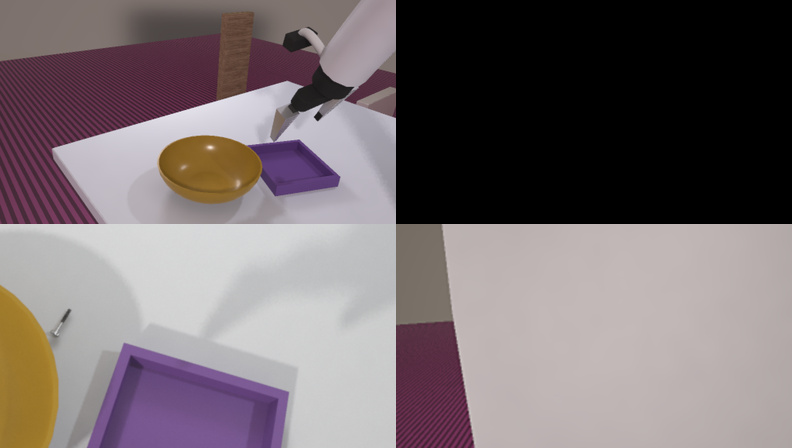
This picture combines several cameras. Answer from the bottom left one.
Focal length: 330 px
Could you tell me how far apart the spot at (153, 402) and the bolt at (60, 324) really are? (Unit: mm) 95 millimetres
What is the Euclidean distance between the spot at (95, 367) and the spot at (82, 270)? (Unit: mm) 88 millimetres
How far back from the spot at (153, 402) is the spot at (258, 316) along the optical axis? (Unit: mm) 52 millimetres
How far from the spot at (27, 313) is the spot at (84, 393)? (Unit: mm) 73 millimetres
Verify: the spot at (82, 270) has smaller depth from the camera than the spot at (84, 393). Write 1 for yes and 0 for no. 0
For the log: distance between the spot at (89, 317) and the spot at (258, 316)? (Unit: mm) 146 millimetres
